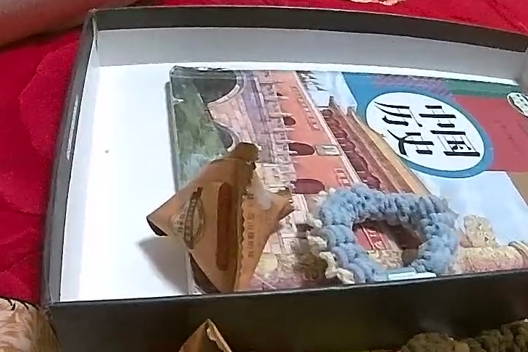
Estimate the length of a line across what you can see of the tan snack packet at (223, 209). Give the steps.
Physical span ≈ 3.8 cm
Opposite edges: (194, 176), (261, 253)
Span in the image = √((261 − 194)² + (253 − 176)²) = 102 px
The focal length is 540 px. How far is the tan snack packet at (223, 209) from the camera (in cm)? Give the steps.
Depth = focal length × physical span / span in the image = 540 × 3.8 / 102 = 20.1 cm
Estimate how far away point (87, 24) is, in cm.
28.3
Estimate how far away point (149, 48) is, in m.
0.313
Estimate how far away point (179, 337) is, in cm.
17.3
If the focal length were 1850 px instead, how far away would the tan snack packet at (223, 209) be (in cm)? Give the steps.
Depth = focal length × physical span / span in the image = 1850 × 3.8 / 102 = 68.9 cm
